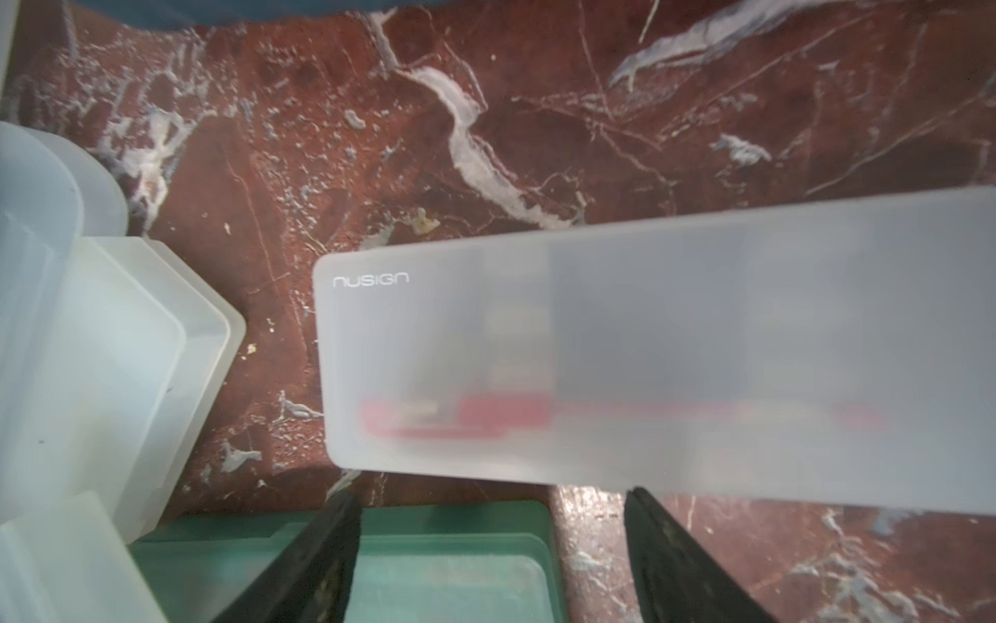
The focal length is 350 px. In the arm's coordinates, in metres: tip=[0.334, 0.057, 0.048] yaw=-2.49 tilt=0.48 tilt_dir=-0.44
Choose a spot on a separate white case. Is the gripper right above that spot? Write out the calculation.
Separate white case: at (646, 351)
Spot straight below the gripper: (504, 473)
Error right in the image ≈ 0.041 m
Error up in the image ≈ 0.039 m
Image right, in the arm's axes = (cos(yaw), sin(yaw)) = (cos(-2.49), sin(-2.49)) = (-0.795, -0.606)
Image up, in the arm's axes = (-sin(yaw), cos(yaw)) = (0.606, -0.795)
Move = error right · image right + error up · image up = 0.041 · (-0.795, -0.606) + 0.039 · (0.606, -0.795) = (-0.009, -0.056) m
Goal = tip + move = (0.334, 0.057) + (-0.009, -0.056) = (0.325, 0.001) m
Distance to move = √((-0.009)² + (-0.056)²) = 0.057 m
Lined up (within 0.02 m)? 0.057 ≥ 0.02, so no
